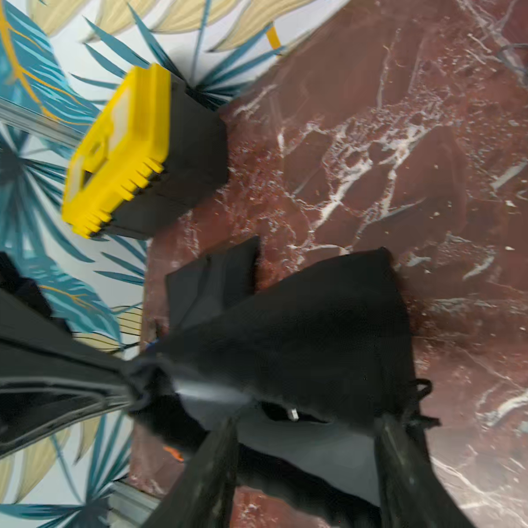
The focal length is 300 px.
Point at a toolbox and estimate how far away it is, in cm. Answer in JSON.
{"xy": [150, 156], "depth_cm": 45.5}
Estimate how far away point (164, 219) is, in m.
0.666
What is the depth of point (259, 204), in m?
0.507
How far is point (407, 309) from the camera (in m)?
0.323
